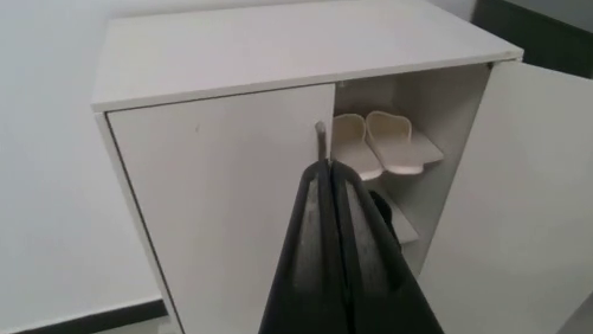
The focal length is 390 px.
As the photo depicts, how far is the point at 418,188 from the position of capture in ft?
2.83

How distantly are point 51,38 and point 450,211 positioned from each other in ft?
2.49

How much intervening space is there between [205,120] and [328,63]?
0.546 ft

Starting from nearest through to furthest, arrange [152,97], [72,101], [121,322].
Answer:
[152,97] < [72,101] < [121,322]

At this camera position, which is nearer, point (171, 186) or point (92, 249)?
point (171, 186)

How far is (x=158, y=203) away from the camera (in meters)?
0.50

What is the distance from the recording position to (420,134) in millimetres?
798

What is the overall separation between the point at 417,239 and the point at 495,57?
0.48 meters

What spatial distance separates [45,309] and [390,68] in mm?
1036

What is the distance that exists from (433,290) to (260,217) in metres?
0.51

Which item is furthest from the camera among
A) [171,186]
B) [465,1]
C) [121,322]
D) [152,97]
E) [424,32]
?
[121,322]

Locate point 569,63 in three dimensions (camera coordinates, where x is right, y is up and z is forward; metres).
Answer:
(0.456, 0.172, 0.650)

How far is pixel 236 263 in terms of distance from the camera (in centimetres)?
62.4

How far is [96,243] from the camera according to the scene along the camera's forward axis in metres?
0.90

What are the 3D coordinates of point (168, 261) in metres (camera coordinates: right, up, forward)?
(-0.191, -0.141, 0.569)

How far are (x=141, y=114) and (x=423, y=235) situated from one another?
667 millimetres

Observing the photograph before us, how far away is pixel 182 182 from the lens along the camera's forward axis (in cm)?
49.6

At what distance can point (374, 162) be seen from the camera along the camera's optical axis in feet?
2.26

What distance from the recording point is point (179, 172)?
1.590ft

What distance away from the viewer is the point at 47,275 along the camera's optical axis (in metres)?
0.92

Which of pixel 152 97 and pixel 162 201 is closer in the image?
pixel 152 97

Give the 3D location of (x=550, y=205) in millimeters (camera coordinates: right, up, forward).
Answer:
(411, -62, 617)

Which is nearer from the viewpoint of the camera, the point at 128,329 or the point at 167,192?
the point at 167,192
